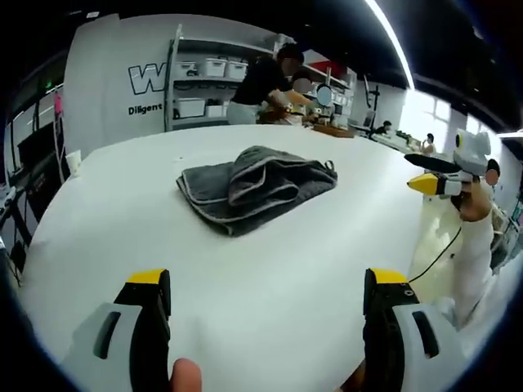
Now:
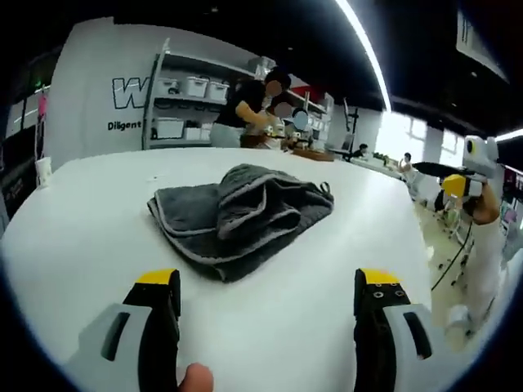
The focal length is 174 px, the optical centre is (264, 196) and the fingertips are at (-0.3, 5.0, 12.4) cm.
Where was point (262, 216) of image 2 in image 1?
[261, 189]
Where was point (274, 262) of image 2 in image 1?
[271, 224]
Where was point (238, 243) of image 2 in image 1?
[242, 208]
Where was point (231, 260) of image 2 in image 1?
[237, 220]
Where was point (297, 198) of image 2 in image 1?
[299, 174]
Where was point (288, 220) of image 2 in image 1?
[286, 193]
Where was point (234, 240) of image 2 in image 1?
[239, 206]
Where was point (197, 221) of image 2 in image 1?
[215, 193]
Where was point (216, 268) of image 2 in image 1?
[226, 225]
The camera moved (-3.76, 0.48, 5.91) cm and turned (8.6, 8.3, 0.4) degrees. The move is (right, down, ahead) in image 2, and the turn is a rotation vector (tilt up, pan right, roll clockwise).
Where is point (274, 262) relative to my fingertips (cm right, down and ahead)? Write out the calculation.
Same point in image 1: (271, 224)
Lens distortion: small
Corrected for the turn = (271, 224) rotated by (-8.6, -8.3, -0.4) degrees = (246, 252)
Shift in x = 246 - 274 = -28 px
Pixels from centre = 246 - 264 = -18 px
Depth = (focal length · move right - pixels from centre · move ahead) / shift = (174 · (-3.76) - (-18) · 5.91) / (-28) = (-654.24 - (-106.38)) / (-28) = -547.86 / (-28) = 19.6 cm
Right of the camera ≈ 1.1 cm
Down from the camera ≈ 7.9 cm
From the fingertips = (right, down, depth) - fingertips = (1.1, 7.9, 19.6) - (-0.3, 5.0, 12.4) = (1.4, 2.9, 7.2) cm
If I closed now, would that point be between the fingertips? no
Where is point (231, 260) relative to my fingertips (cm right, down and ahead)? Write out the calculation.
Same point in image 1: (237, 220)
Lens distortion: too large to triangulate
Depth by eye ≈ 16.3 cm
Right of the camera ≈ -3.3 cm
Down from the camera ≈ 6.4 cm
From the fingertips = (right, down, depth) - fingertips = (-3.3, 6.4, 16.3) - (-0.3, 5.0, 12.4) = (-3.0, 1.4, 3.9) cm
If I closed now, would that point be between the fingertips? no
